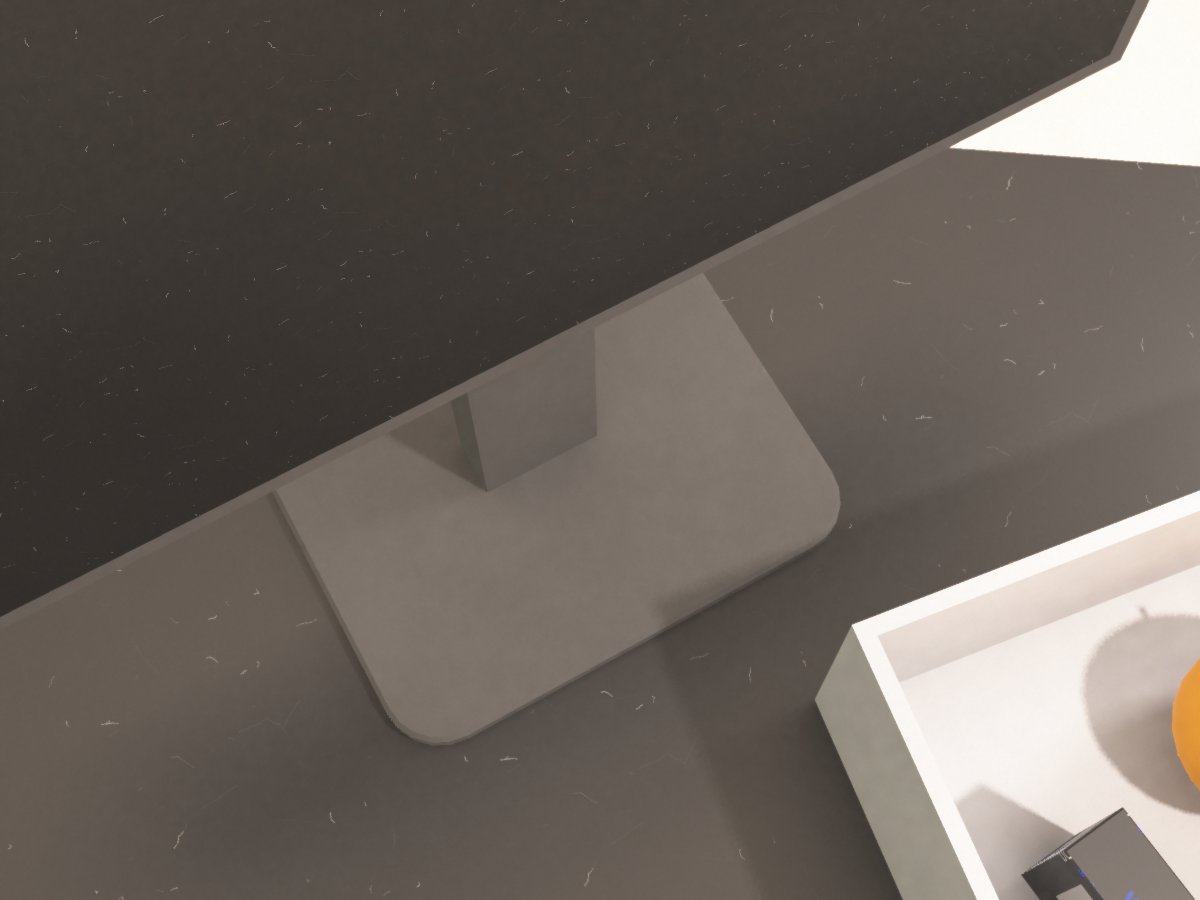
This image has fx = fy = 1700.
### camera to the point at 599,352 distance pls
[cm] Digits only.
76.9

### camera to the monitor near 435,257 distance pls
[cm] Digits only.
51.5

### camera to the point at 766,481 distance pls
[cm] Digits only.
74.6

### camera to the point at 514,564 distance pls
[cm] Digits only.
73.3

